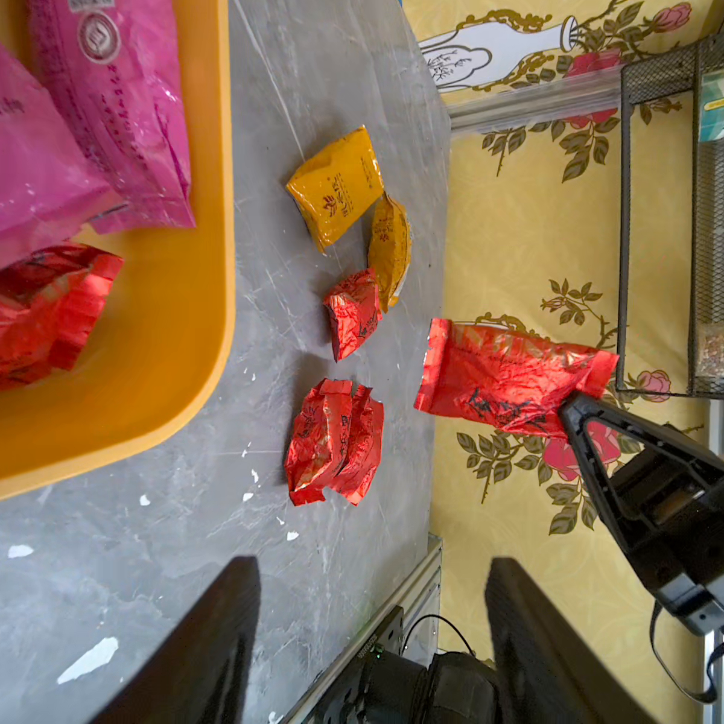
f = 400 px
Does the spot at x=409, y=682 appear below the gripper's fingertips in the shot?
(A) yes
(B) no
A
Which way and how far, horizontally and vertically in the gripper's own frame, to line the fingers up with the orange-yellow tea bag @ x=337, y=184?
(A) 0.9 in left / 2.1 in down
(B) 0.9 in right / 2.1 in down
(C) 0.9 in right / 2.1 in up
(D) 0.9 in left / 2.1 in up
D
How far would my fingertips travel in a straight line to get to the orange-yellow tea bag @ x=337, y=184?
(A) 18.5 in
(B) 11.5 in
B
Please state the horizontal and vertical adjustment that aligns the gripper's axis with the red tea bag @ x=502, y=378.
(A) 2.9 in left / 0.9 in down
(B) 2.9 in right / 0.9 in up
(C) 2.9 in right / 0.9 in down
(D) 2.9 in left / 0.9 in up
C
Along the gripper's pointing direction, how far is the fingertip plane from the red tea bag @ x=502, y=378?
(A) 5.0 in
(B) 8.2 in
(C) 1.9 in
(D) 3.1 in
A
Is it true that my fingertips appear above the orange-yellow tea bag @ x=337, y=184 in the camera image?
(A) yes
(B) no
B
